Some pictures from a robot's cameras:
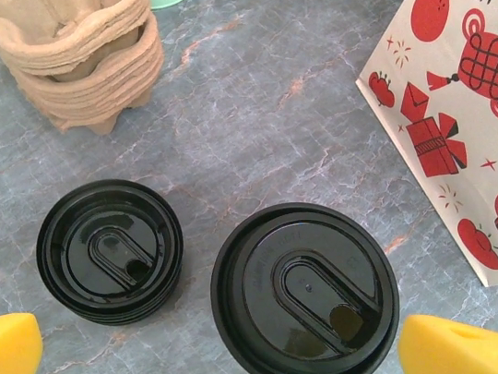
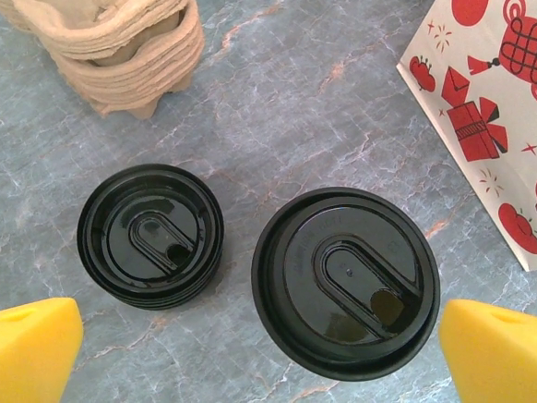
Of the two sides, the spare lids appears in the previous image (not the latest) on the left.
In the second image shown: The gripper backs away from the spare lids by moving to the right.
